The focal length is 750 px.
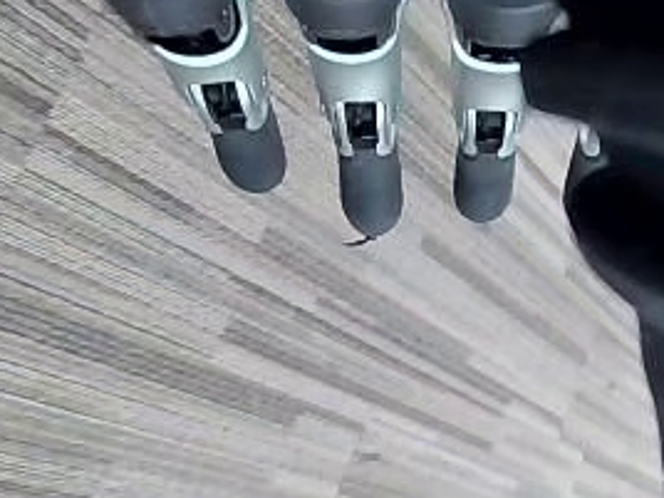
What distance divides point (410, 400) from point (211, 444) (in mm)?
257

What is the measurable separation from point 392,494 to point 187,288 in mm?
382

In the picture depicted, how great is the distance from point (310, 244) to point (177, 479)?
0.813 feet

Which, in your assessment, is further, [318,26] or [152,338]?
[152,338]

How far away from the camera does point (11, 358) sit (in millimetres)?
588

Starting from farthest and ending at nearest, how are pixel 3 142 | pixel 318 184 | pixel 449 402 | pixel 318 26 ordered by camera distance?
pixel 449 402, pixel 318 184, pixel 3 142, pixel 318 26

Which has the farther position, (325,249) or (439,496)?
(439,496)

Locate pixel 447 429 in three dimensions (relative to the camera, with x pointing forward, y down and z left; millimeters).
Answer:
(920, 231, -145)

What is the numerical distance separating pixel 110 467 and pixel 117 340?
109mm

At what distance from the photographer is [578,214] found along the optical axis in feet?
0.265

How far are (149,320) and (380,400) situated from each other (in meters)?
0.296

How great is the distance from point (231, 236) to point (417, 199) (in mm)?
232

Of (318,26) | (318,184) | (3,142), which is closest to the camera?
(318,26)

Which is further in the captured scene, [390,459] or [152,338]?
[390,459]

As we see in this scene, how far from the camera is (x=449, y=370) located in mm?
904

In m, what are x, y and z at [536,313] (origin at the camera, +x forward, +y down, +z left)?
(0.995, 0.091, -0.281)

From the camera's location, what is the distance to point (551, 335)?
3.365 ft

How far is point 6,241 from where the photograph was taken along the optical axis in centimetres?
57.3

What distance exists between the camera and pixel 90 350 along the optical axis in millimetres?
623

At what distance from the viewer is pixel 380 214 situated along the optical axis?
0.287 meters

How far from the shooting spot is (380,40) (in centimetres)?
15.7

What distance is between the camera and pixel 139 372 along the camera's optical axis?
0.653m

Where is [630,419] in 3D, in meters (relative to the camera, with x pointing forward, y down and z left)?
(1.235, 0.304, -0.524)
